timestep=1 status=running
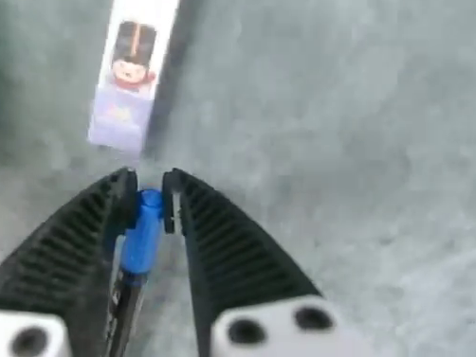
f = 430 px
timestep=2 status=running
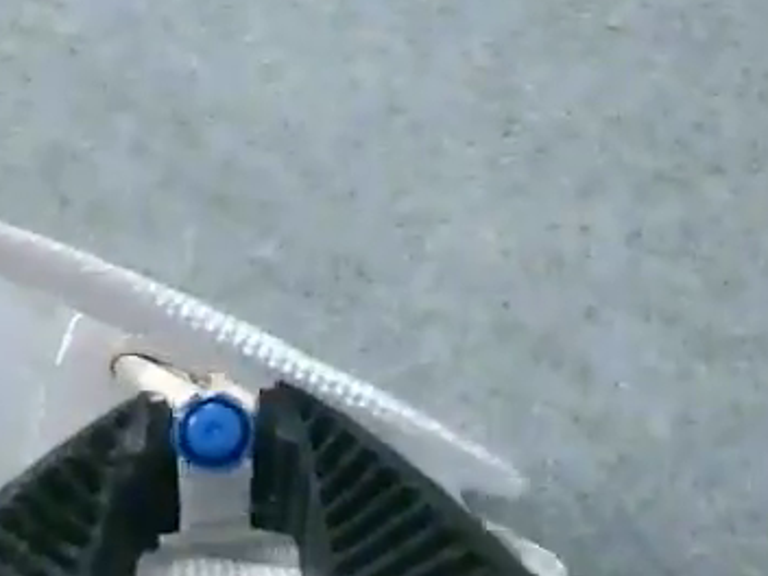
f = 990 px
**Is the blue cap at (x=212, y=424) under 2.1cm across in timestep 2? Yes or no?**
yes

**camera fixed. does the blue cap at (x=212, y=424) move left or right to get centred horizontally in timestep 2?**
right

